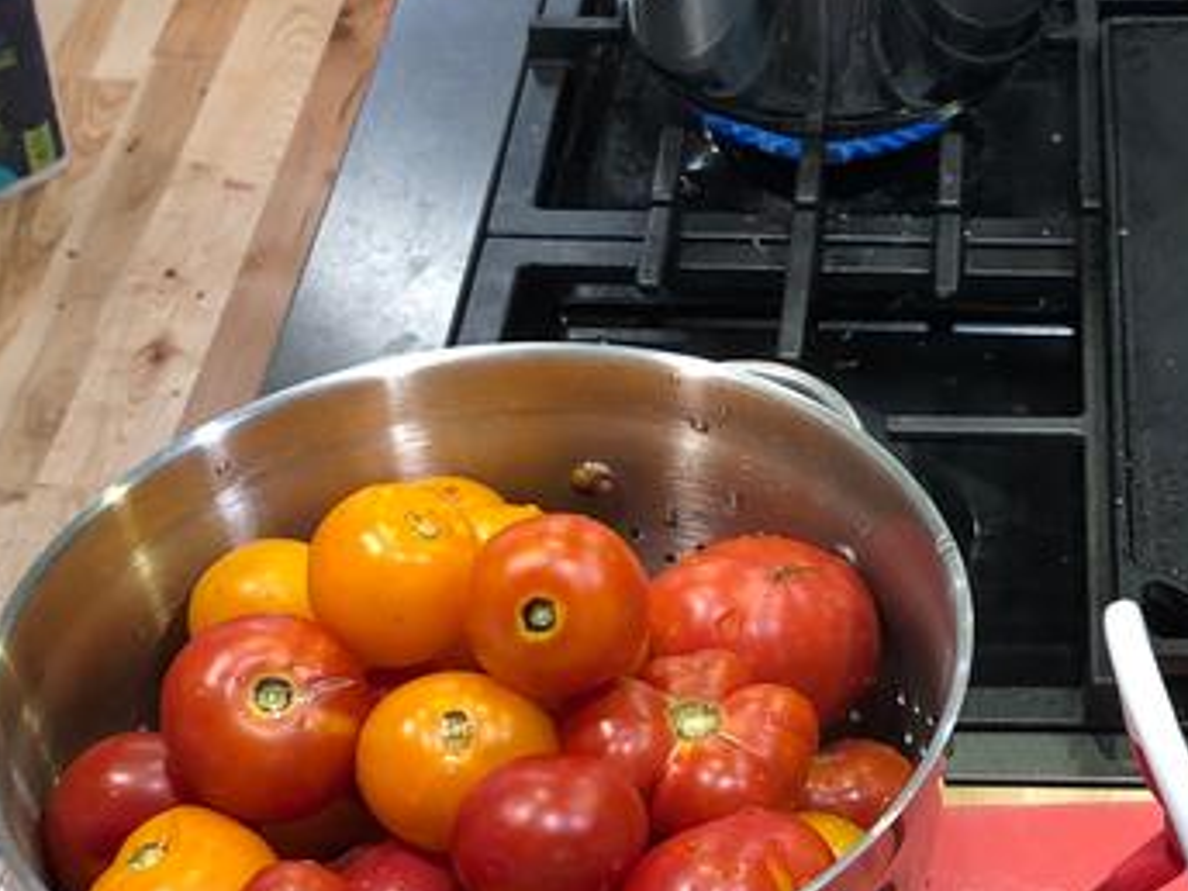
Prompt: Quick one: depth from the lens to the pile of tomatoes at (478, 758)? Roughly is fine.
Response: 1.05 metres.

